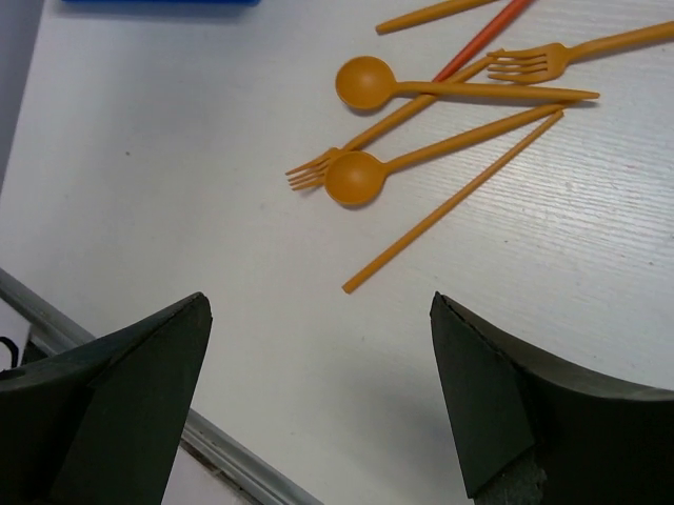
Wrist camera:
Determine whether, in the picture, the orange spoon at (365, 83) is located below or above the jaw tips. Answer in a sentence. The orange spoon at (365, 83) appears above the jaw tips in the picture.
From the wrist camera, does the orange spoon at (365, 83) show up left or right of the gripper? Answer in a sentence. With respect to the fingers, the orange spoon at (365, 83) is located on the right.
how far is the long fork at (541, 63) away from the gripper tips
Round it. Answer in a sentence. From the end effector fingertips to the long fork at (541, 63) it is 23 centimetres.
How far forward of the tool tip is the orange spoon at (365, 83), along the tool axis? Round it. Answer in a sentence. The gripper's remaining advance to be level with the orange spoon at (365, 83) is 22 centimetres.
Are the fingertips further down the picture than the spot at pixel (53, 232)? Yes.
